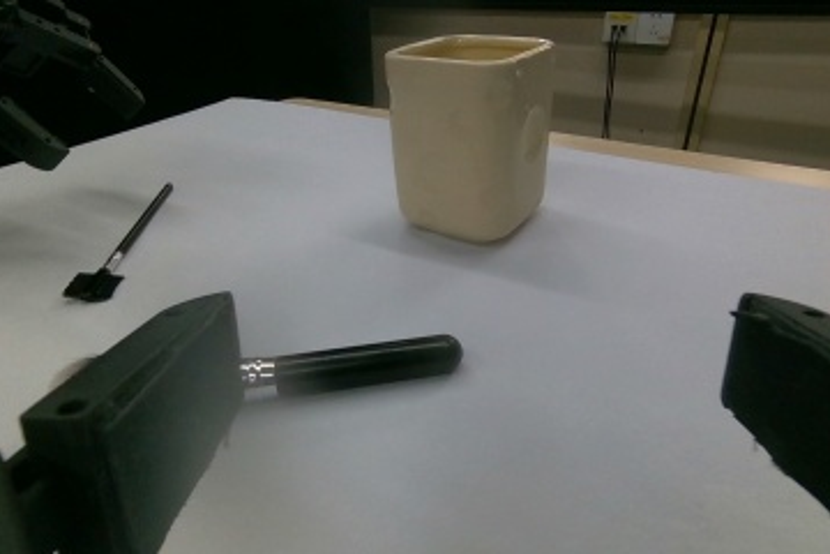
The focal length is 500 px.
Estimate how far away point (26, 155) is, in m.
0.288
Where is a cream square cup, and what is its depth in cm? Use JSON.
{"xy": [466, 79], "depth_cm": 25.6}
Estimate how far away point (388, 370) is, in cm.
21.3
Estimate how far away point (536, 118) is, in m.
0.291
